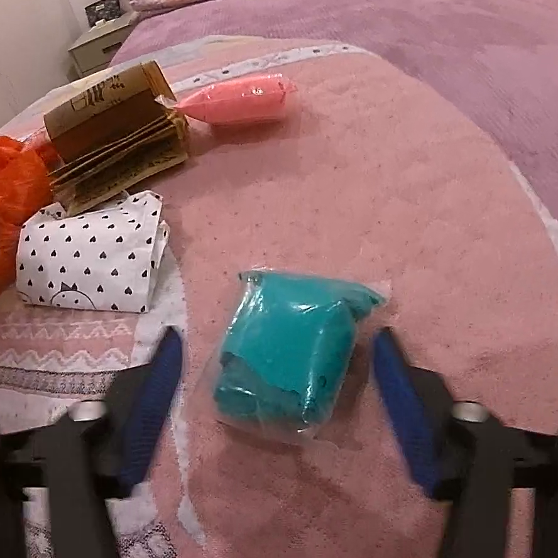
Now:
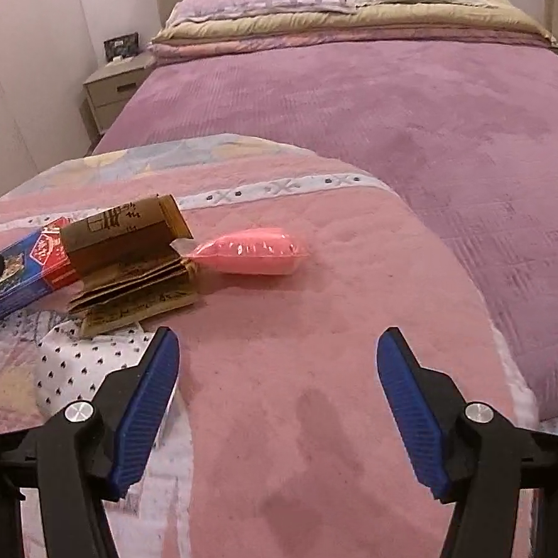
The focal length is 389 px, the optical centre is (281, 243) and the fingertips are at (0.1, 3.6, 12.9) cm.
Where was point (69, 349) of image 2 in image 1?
[53, 223]
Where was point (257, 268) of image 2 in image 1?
[247, 111]
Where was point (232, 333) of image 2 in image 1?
[226, 184]
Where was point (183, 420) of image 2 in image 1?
[174, 276]
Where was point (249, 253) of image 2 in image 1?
[237, 96]
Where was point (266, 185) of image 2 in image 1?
[254, 61]
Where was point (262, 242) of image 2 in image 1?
[249, 85]
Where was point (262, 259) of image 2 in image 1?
[251, 99]
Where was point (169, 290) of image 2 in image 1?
[158, 157]
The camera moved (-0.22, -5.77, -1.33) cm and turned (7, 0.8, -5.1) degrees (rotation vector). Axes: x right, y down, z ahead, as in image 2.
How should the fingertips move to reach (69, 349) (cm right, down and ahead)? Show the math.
Match in image 1: (53, 223)
Lens distortion: too large to triangulate
Depth: about 18.8 cm
Right of the camera: about -11.8 cm
Down from the camera: about 5.9 cm
Offset = (right, down, depth) - fingertips = (-11.8, 5.9, 18.8) - (0.1, 3.6, 12.9) = (-11.9, 2.3, 5.9) cm
Is that point where the fingertips would close? no
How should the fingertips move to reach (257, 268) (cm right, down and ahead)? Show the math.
Match in image 1: (247, 111)
Lens distortion: small
With the camera's turn undone = (247, 111) rotated by (-7, -0.8, 5.1) degrees = (252, 159)
Shift in y = 159 - 268 = -109 px
Pixels from centre = 159 - 243 = -84 px
Depth = (focal length * move down - pixels from centre * move ahead) / shift = (389 * (-5.77) - (-84) * (-1.33)) / (-109) = (-2244.53 - 111.72) / (-109) = -2356.25 / (-109) = 21.6 cm
Right of the camera = (x - centre x) * depth / focal length = (257 - 281) * 21.6 / 389 = -1.3 cm
Down from the camera = (y - centre y) * depth / focal length = (268 - 243) * 21.6 / 389 = 1.4 cm
Offset = (right, down, depth) - fingertips = (-1.3, 1.4, 21.6) - (0.1, 3.6, 12.9) = (-1.4, -2.2, 8.7) cm
Is that point where the fingertips would close? no
